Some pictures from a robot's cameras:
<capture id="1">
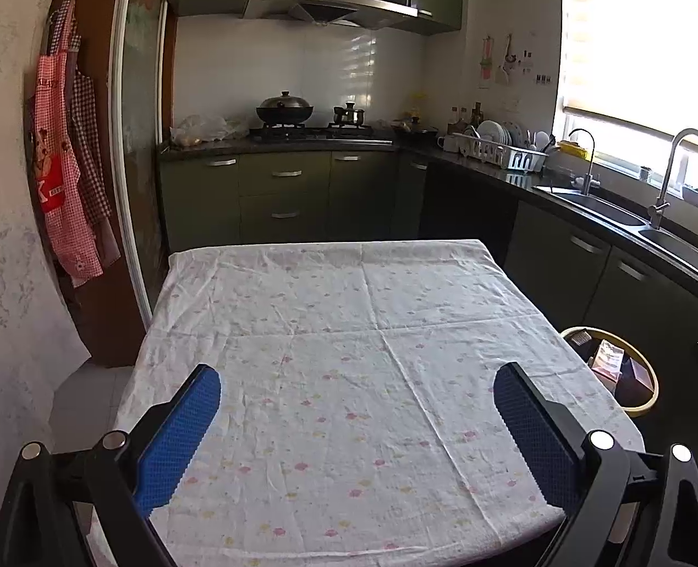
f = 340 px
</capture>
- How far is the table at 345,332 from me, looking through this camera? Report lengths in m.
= 0.443
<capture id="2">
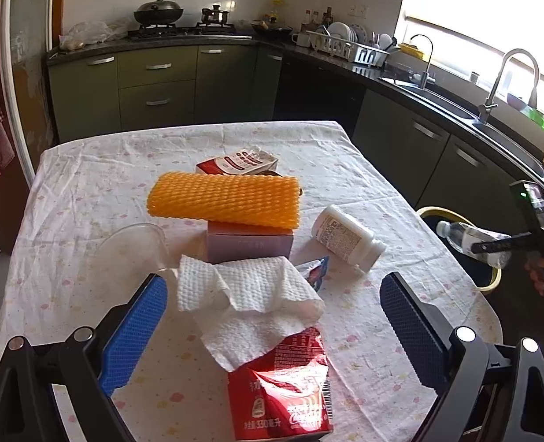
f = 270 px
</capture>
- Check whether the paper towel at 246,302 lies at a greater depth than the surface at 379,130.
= No
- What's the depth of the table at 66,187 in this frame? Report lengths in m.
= 0.319
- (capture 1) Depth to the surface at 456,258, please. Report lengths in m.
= 0.657
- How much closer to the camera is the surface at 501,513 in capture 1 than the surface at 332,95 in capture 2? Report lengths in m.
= 0.892
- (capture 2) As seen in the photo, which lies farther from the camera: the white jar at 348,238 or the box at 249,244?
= white jar
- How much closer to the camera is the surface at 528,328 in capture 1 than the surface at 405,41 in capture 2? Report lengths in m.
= 0.740
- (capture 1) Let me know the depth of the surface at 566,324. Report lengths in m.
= 0.944
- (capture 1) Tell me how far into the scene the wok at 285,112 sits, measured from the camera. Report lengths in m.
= 1.604
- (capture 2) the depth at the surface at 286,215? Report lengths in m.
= 0.240
